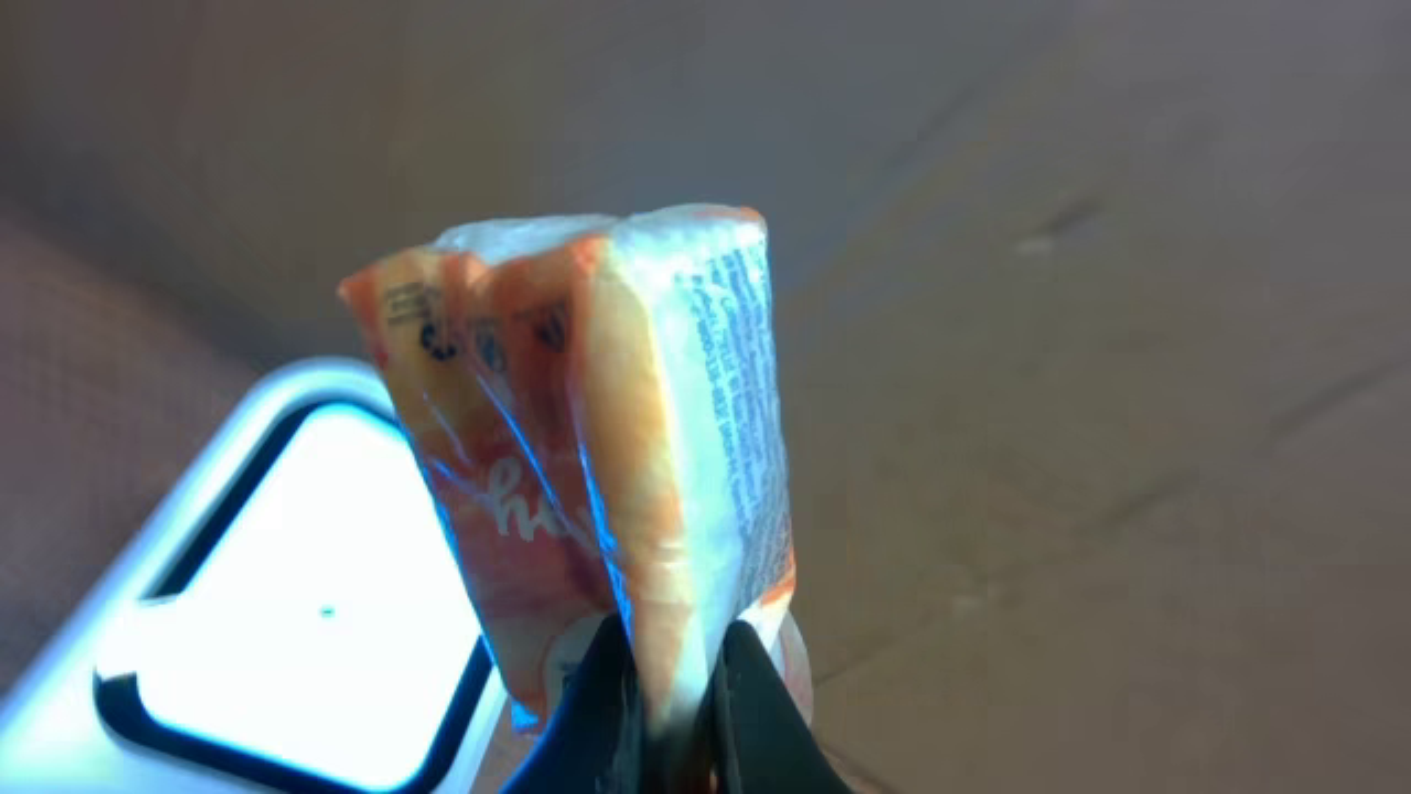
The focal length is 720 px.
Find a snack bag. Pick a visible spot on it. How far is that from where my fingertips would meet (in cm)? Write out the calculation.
Where the fingertips would meet: at (698, 656), depth ≈ 9.5 cm
Snack bag: at (569, 340), depth ≈ 7.0 cm
Forward = object depth - fingertip depth = 7.0 - 9.5 = -2.5 cm
Right of the fingertips ≈ -1.3 cm
Down from the fingertips ≈ -4.0 cm
Total distance = sqrt(forward^2 + right^2 + down^2) = sqrt((-2.5)^2 + (-1.3)^2 + (-4.0)^2) = 4.9 cm
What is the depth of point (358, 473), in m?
0.170
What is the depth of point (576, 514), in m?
0.085
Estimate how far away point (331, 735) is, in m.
0.147
